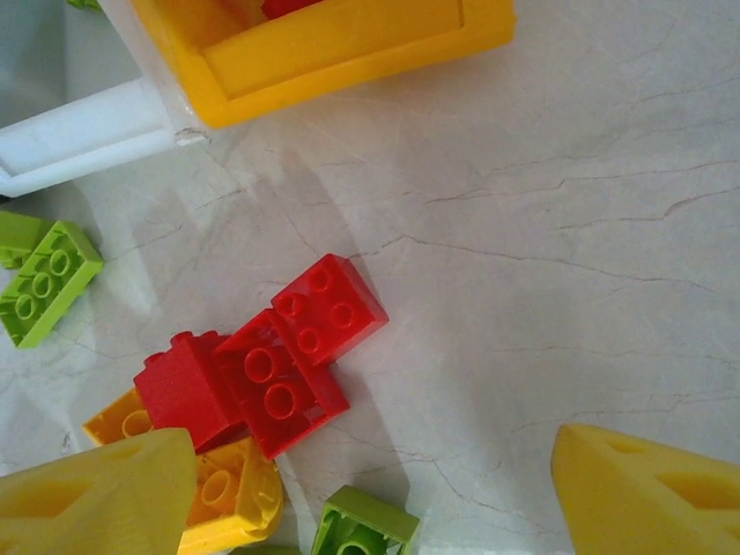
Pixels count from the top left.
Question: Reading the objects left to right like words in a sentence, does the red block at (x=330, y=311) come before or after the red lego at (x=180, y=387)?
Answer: after

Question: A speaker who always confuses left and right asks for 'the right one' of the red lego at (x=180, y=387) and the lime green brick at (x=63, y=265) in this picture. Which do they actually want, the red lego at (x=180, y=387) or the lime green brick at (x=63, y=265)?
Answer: the lime green brick

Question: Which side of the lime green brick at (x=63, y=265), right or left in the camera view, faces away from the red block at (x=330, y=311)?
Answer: left

